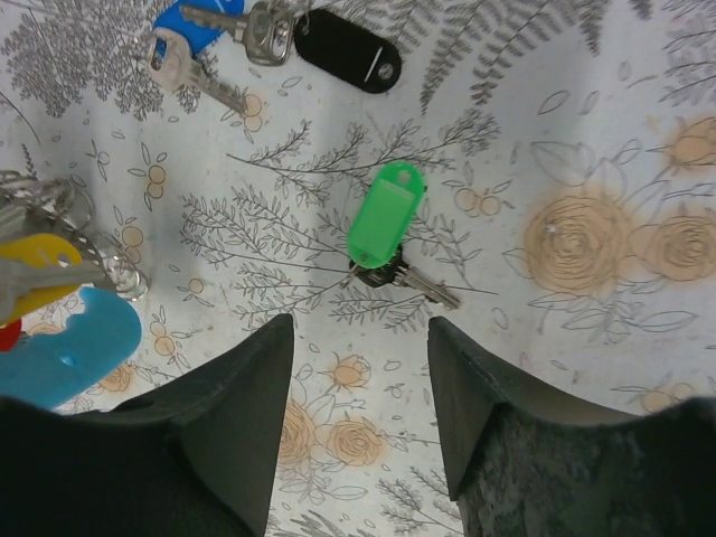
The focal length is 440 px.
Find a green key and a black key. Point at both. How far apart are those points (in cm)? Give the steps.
Green key: at (394, 196), depth ≈ 18.7 cm
Black key: at (329, 41), depth ≈ 18.0 cm
Gap in the image plane ≈ 6.8 cm
Depth gap = 18.7 - 18.0 = 0.7 cm
Straight-line distance = sqrt(gap in the image plane^2 + depth gap^2) = sqrt(6.8^2 + 0.7^2) = 6.8 cm
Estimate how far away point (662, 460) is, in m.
0.037
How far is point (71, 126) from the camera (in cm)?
21.9
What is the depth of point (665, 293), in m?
0.174
